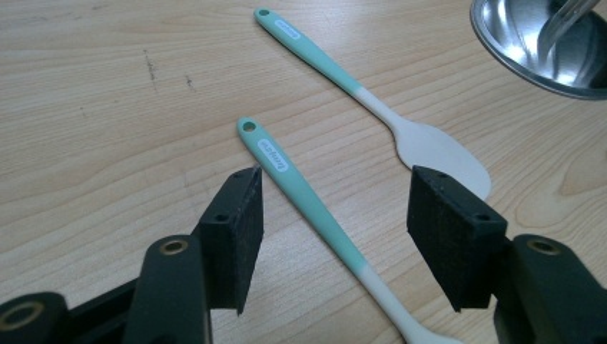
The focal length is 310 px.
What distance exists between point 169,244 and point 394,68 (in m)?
0.213

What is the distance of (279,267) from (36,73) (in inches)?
7.65

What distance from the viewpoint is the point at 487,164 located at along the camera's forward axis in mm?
200

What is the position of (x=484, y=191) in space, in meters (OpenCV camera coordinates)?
(0.110, 0.012, 0.188)

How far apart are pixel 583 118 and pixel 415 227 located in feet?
0.750

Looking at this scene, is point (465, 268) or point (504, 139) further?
point (504, 139)

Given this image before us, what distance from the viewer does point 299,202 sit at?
16.7 cm

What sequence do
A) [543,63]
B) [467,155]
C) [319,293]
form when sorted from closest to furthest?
[319,293] → [467,155] → [543,63]

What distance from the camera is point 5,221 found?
150mm

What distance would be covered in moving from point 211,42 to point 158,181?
11.4 centimetres

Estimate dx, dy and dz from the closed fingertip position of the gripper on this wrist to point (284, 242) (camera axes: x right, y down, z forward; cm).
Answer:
(-2.0, 2.9, 4.7)

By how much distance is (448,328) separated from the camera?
0.149 metres

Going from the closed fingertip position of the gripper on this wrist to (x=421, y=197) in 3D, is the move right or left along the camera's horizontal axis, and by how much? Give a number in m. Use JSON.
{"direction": "right", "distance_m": 0.025}

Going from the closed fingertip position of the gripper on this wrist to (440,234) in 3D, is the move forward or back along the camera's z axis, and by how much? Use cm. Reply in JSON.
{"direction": "back", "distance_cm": 3.1}

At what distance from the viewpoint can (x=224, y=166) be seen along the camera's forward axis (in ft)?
0.579

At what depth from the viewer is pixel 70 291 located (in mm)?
139

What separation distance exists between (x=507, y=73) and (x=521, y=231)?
136mm

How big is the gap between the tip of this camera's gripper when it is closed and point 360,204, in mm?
67

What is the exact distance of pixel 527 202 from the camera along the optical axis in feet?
0.621

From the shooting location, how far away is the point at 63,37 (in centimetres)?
21.0

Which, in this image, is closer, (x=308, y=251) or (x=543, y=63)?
(x=308, y=251)

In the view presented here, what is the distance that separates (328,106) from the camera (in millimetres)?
207

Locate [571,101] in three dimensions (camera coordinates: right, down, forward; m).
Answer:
(0.208, -0.055, 0.239)

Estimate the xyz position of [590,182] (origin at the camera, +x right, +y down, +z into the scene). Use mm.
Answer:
(188, 7, 203)

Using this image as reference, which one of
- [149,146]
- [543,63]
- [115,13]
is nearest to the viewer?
[149,146]

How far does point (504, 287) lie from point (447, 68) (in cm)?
21.4

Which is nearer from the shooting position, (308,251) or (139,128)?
(308,251)
